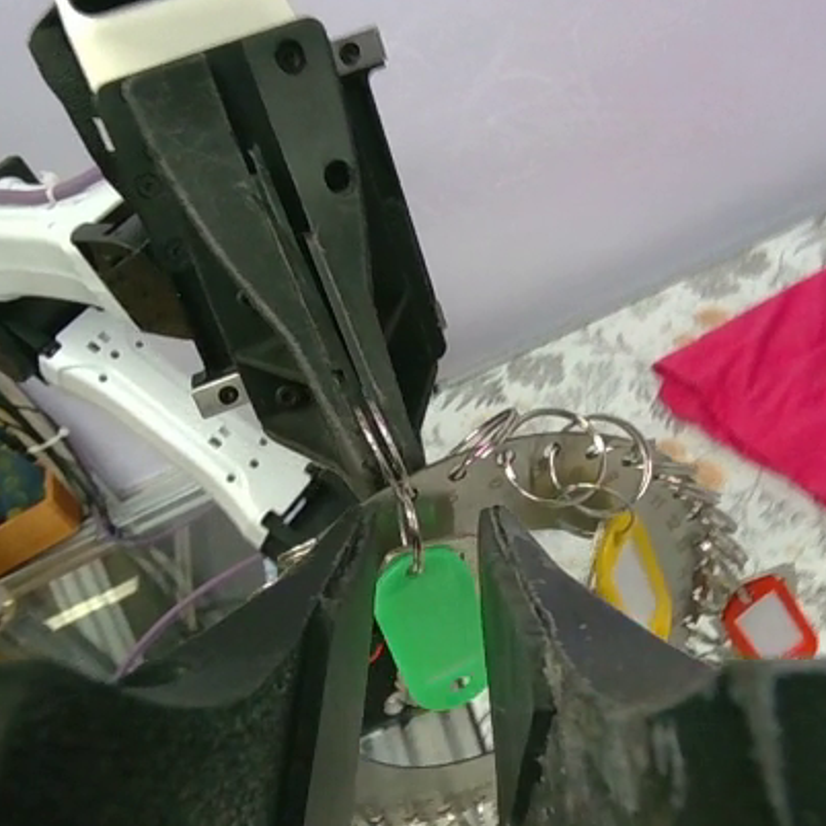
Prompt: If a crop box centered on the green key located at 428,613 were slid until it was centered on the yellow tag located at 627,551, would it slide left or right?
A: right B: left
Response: A

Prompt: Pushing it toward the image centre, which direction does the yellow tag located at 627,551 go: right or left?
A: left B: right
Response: A

